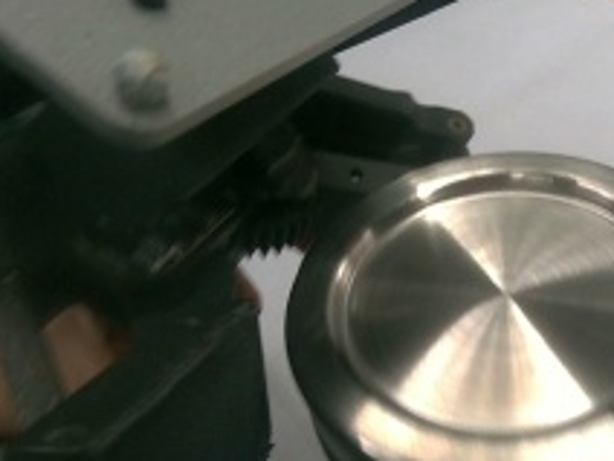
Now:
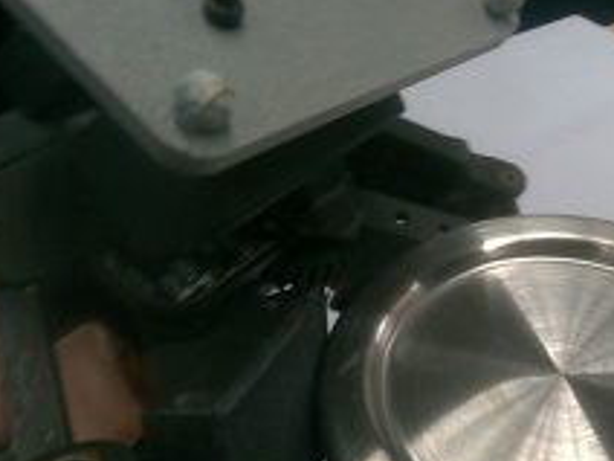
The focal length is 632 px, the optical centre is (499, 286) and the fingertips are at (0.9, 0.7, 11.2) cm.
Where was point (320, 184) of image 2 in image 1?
[272, 149]
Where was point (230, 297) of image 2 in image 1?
[201, 264]
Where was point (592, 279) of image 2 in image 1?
[529, 208]
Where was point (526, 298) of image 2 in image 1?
[470, 231]
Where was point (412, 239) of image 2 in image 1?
[365, 192]
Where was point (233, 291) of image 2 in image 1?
[203, 259]
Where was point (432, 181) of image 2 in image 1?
[381, 135]
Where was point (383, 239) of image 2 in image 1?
[339, 195]
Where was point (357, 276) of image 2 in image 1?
[317, 233]
